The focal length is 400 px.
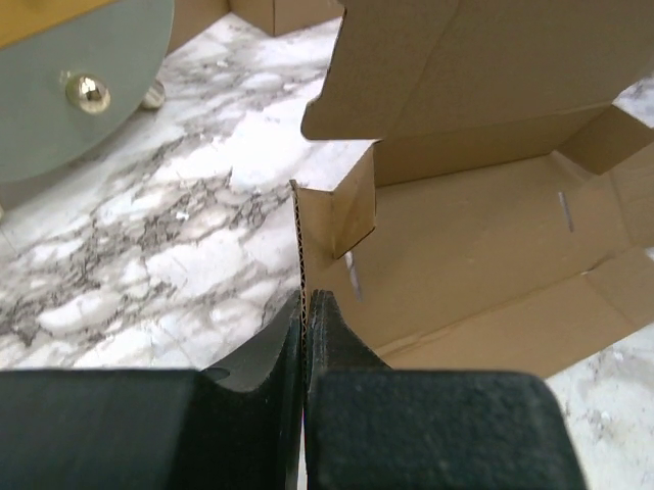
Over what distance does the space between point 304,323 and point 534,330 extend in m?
0.19

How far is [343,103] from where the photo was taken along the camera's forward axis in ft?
0.45

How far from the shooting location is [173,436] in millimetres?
30

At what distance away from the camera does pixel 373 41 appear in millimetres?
117

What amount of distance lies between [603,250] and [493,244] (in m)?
0.10

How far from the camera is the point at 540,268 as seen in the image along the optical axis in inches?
10.46

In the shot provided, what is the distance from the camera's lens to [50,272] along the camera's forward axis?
22.7 centimetres

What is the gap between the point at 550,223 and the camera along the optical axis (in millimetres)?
276

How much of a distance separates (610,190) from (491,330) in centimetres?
15.5

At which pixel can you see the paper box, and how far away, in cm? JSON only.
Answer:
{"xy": [481, 245], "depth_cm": 25.3}

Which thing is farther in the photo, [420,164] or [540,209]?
[540,209]

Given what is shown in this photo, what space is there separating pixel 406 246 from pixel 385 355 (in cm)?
6.4

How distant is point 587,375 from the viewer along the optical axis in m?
0.23

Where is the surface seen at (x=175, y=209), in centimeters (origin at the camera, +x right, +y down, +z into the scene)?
(-10.5, -2.7, 26.9)

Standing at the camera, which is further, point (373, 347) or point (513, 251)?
point (513, 251)

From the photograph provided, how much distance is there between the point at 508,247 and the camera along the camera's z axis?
260 millimetres

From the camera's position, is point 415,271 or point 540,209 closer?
point 415,271

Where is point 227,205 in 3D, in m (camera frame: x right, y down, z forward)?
(-0.072, -0.031, 0.277)
